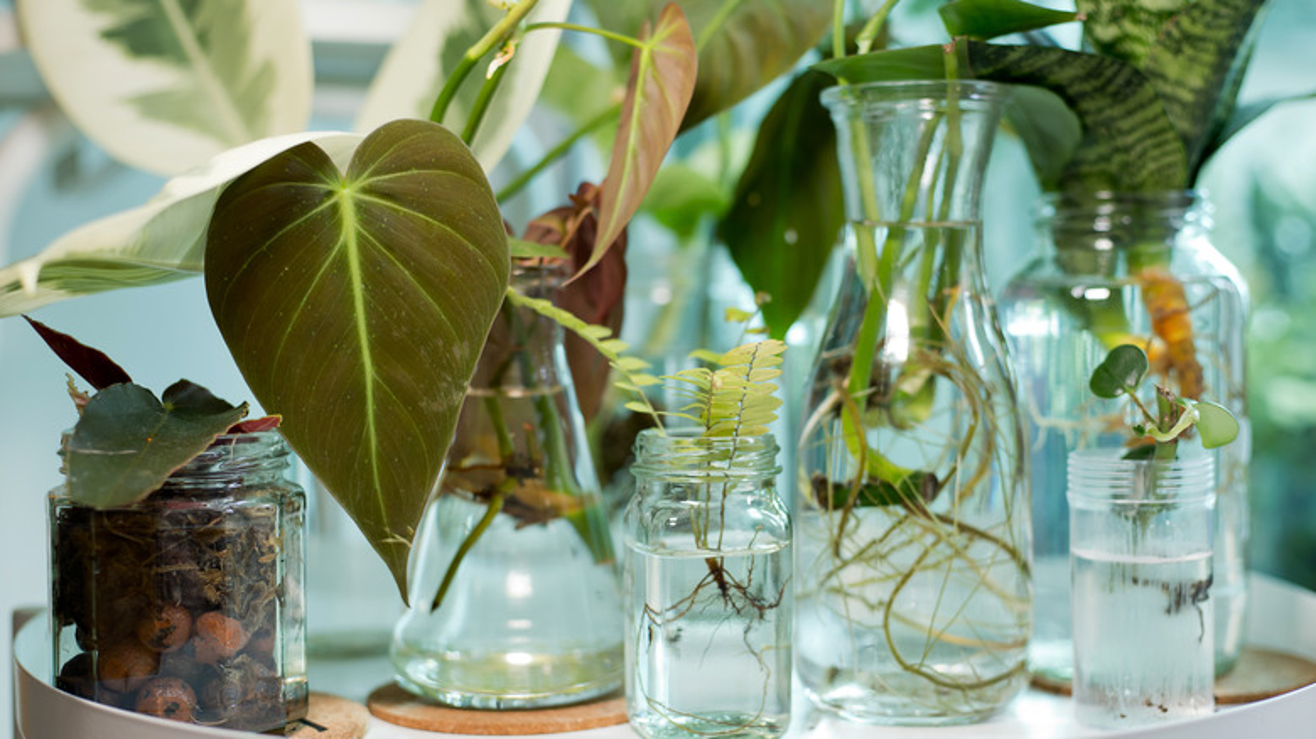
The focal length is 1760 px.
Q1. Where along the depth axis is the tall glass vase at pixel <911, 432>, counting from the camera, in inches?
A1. 27.4

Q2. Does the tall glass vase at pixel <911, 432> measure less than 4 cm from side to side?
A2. No

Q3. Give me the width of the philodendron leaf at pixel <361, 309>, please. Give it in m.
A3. 0.097

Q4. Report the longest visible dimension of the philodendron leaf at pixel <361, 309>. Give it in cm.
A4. 15.6

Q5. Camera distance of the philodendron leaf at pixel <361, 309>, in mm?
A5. 603

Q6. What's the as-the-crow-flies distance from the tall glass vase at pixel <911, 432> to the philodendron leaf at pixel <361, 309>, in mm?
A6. 227

